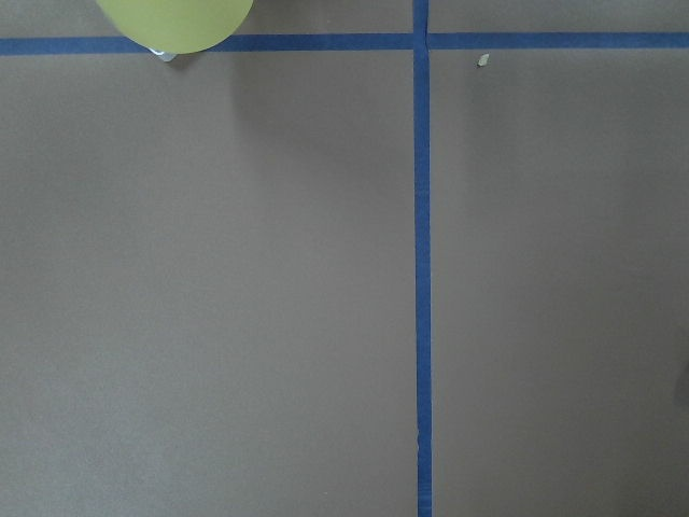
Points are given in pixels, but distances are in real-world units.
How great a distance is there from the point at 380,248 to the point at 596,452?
20.9 centimetres

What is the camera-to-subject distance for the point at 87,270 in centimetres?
31.6

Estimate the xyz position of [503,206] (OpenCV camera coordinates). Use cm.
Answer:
(10.2, -3.6, 32.4)

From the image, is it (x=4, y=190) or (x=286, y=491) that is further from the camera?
(x=286, y=491)

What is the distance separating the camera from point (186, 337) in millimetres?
324

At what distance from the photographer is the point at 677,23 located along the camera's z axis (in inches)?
12.42

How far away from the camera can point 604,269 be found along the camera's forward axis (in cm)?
33.2

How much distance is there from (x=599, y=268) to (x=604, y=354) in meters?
0.06

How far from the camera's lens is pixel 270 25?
304 millimetres

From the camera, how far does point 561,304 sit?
33.3 cm

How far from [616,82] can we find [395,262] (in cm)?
18.1

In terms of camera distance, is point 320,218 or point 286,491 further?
point 286,491

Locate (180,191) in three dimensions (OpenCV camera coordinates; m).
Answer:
(-0.103, -0.044, 0.313)

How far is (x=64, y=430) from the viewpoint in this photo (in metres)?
0.33

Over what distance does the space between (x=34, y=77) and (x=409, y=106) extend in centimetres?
22.8

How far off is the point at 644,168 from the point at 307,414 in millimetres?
273

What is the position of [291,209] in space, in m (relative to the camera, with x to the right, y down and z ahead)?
(-0.034, -0.033, 0.318)

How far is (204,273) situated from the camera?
32.0cm

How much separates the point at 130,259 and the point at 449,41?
0.792 feet

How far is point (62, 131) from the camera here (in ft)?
1.00
